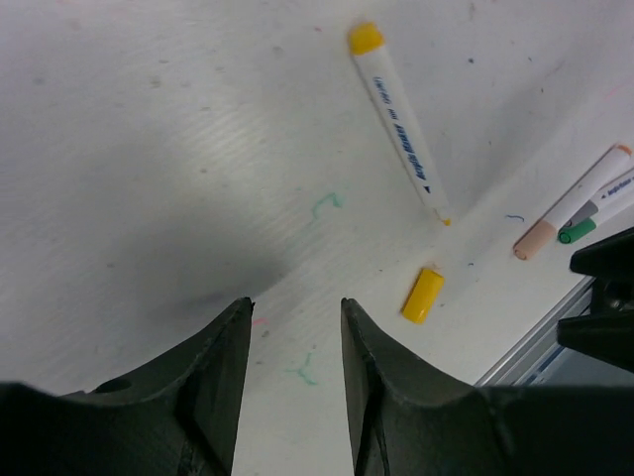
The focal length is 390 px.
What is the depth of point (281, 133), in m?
0.144
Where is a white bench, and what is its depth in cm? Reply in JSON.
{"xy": [149, 149], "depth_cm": 12.2}
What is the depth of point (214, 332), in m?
0.107
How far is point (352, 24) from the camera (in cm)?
14.2
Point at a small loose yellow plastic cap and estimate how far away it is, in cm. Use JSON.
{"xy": [423, 295], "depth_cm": 21.9}
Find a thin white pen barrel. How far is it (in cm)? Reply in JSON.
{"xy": [401, 124], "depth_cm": 16.2}
